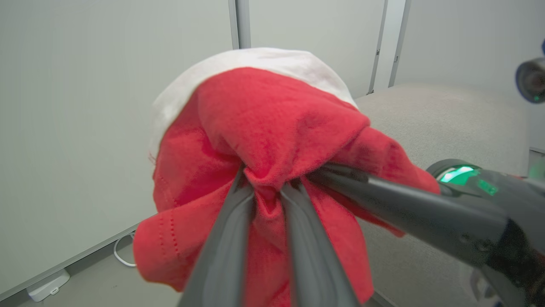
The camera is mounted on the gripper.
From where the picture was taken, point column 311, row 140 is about 9 cm away.
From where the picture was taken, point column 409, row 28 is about 115 cm away.
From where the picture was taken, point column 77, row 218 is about 55 cm away.
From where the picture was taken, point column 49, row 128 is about 45 cm away.
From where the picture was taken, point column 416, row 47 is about 115 cm away.
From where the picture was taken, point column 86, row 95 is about 48 cm away.
